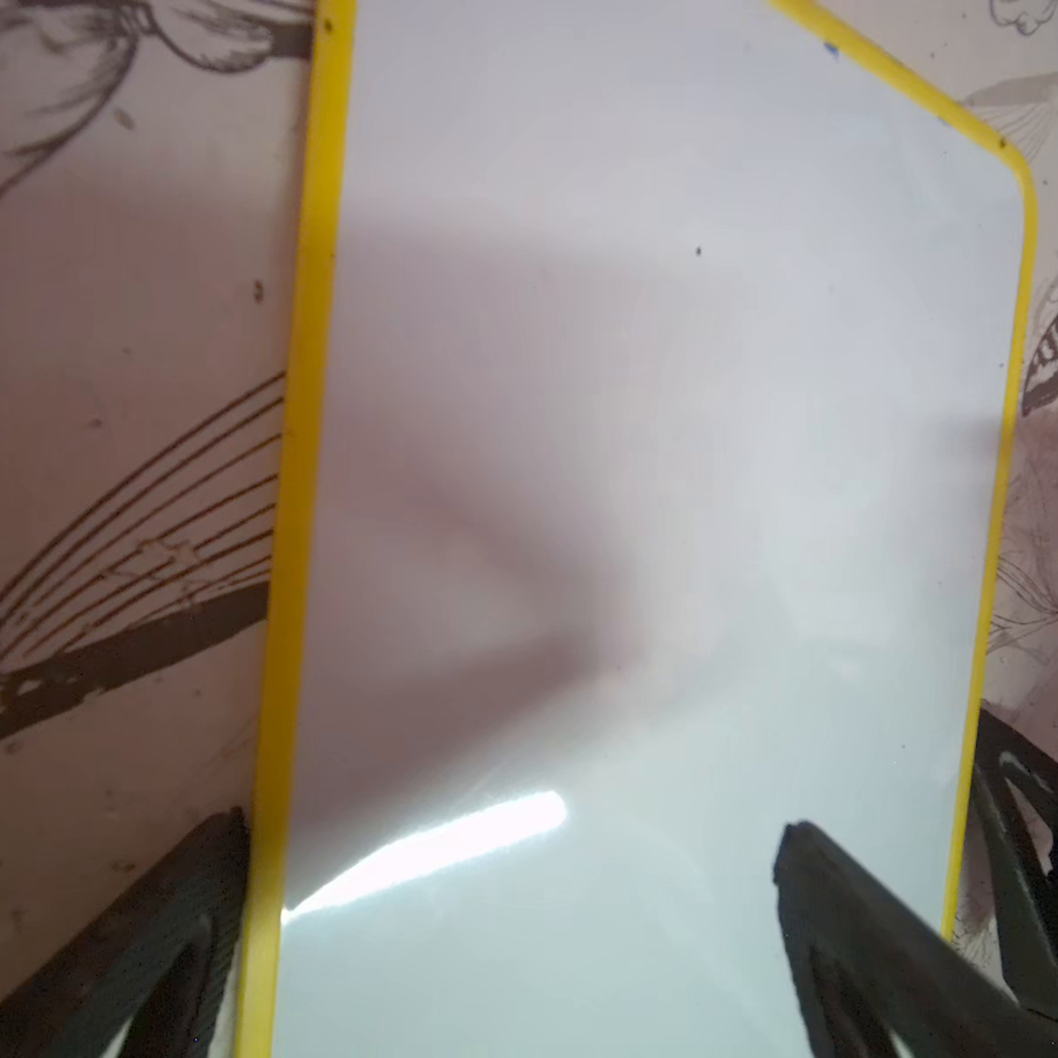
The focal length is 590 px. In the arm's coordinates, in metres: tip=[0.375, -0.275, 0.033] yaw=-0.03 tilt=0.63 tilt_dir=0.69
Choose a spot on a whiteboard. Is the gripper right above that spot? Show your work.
Whiteboard: pixel (677, 270)
Where the gripper would land: (467, 797)
Gap right in the image ≈ 0.045 m
Gap up in the image ≈ 0.096 m
Image right, in the arm's axes = (cos(yaw), sin(yaw)) = (cos(-0.03), sin(-0.03)) = (1.000, -0.030)
Image up, in the arm's axes = (-sin(yaw), cos(yaw)) = (0.030, 1.000)
Move = gap right × image right + gap up × image up = 0.045 × (1.000, -0.030) + 0.096 × (0.030, 1.000) = (0.048, 0.095) m
New position = tip + move = (0.375, -0.275) + (0.048, 0.095) = (0.423, -0.180) m
Length of the move = √(0.048² + 0.095²) = 0.106 m
Lined up (within 0.02 m)? 0.106 ≥ 0.02, so no
